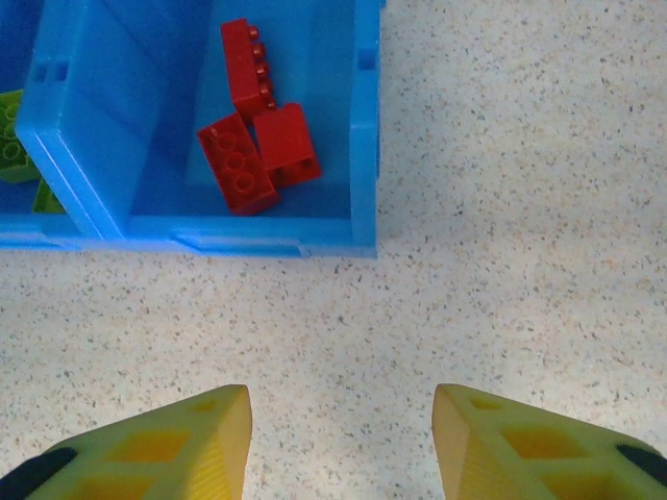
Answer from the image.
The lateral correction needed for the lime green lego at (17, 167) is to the left.
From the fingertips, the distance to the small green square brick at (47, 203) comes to 293 mm.
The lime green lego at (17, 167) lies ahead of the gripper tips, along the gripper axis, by 212 mm.
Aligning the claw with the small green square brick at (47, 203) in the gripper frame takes 208 mm left and 23 mm down.
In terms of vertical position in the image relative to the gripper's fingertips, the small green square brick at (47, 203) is further up.
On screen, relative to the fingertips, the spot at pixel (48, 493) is lower.
